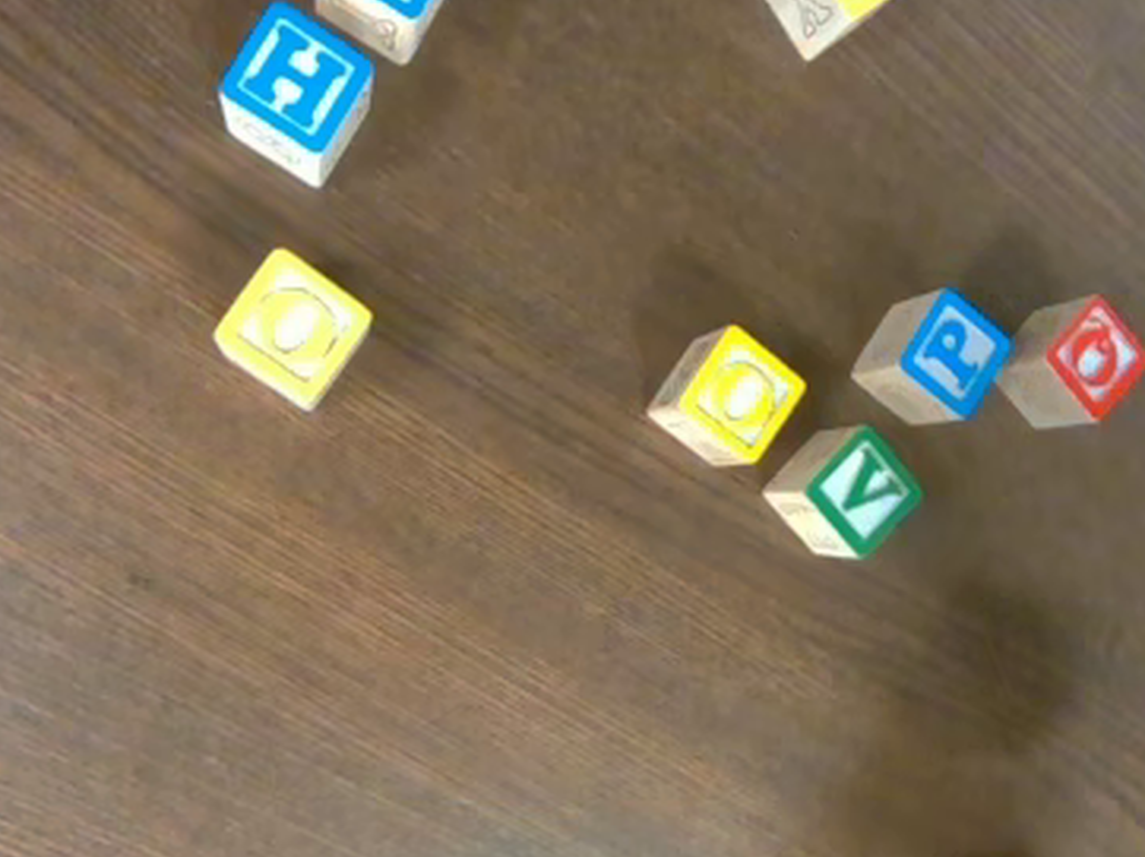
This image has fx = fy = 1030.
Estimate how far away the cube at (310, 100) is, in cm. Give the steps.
Physical span ≈ 3.3 cm
Edges: (241, 57), (356, 129)
Span in pixels = √((356 - 241)² + (129 - 57)²) = 136 px
Depth = focal length · physical span / span in pixels = 1030 · 3.3 / 136 = 25.0 cm
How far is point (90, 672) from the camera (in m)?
0.291
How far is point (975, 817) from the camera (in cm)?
36.4
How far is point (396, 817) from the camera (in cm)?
31.4
